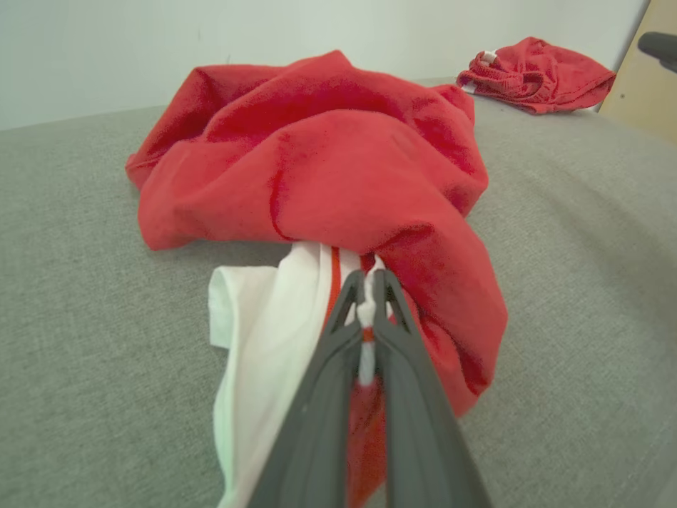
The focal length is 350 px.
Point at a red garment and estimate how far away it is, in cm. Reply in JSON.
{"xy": [536, 75], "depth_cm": 41.6}
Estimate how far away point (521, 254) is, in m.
0.210
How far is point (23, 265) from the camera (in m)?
0.157
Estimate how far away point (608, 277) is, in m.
0.205
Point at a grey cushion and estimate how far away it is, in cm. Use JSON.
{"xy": [67, 366], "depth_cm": 12.7}
